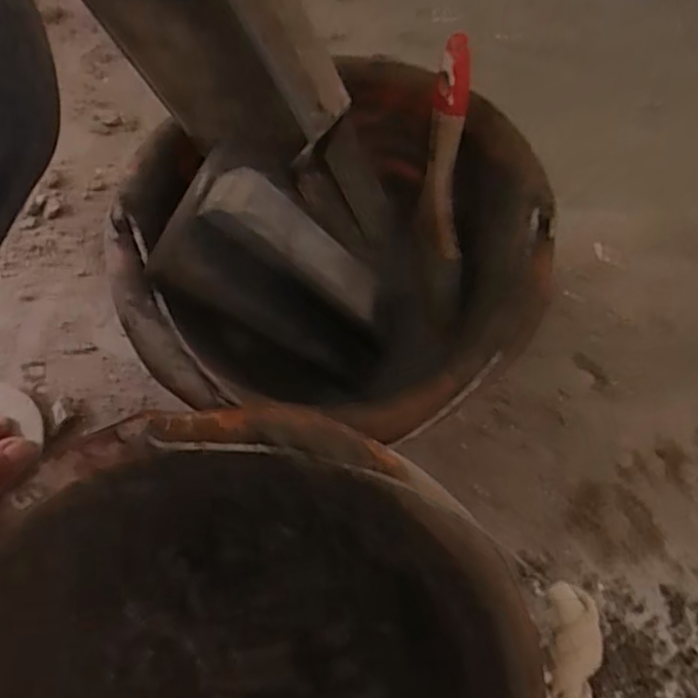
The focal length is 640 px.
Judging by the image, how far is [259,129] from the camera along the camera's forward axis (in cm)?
35.8

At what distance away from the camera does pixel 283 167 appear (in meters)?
0.385

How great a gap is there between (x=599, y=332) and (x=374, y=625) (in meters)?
0.296

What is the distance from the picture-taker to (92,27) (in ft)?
2.110

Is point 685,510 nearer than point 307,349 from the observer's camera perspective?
No

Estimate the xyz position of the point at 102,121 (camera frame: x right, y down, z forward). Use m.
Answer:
(-0.229, -0.211, 0.593)

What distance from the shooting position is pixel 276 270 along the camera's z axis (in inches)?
13.16

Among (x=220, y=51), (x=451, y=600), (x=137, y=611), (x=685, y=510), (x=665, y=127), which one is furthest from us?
(x=665, y=127)

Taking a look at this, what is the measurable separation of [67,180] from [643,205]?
52.7 cm

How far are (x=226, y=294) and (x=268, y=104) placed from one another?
0.105 metres

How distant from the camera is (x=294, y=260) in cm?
33.5

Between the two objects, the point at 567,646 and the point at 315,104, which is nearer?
the point at 567,646

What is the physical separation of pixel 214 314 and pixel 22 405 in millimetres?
215

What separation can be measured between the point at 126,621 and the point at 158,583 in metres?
0.027

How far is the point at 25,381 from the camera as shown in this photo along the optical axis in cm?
48.8

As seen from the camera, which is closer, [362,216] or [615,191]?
[362,216]

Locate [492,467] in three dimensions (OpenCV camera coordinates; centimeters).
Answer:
(10.7, 8.8, 47.5)

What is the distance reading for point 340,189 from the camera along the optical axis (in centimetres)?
43.6

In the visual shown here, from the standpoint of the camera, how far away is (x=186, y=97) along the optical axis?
34.6cm

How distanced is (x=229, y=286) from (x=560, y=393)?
28.7cm

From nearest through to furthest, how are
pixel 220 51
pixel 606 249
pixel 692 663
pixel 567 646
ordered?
1. pixel 567 646
2. pixel 220 51
3. pixel 692 663
4. pixel 606 249

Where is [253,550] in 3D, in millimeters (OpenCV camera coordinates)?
(-55, 116, 366)

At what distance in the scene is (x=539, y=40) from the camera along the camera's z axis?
655 mm
